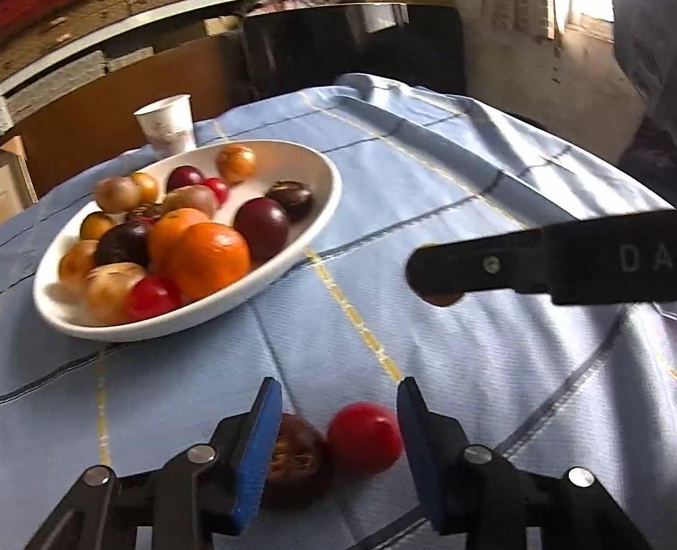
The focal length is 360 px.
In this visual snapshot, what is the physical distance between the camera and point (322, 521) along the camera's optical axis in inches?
4.61

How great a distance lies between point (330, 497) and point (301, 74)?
1.287 m

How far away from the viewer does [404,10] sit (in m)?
1.125

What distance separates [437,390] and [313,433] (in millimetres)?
66

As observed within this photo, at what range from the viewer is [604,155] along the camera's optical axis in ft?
3.470

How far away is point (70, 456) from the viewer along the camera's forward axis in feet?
0.448

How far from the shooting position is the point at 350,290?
214 millimetres

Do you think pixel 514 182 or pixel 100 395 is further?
pixel 514 182

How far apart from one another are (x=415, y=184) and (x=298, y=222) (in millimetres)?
125

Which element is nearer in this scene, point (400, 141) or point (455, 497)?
point (455, 497)

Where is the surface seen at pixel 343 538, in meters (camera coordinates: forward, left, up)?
(0.111, -0.002, -0.102)

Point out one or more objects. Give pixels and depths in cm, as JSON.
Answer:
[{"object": "blue checked tablecloth", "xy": [488, 168], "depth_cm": 30.1}, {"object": "dark brown fruit", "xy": [300, 460], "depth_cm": 12.0}, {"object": "paper cup", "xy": [167, 122], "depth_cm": 38.1}, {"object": "white oval plate", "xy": [309, 168], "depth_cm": 29.2}, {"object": "red fruit", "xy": [364, 437], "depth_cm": 12.3}]

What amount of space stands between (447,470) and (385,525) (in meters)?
0.068

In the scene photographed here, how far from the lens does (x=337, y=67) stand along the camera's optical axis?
115.9 centimetres

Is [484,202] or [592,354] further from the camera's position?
[484,202]

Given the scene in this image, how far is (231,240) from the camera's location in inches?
7.34

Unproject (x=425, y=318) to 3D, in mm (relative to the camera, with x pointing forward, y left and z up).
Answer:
(193, -48, -24)

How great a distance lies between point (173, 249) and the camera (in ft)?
0.581
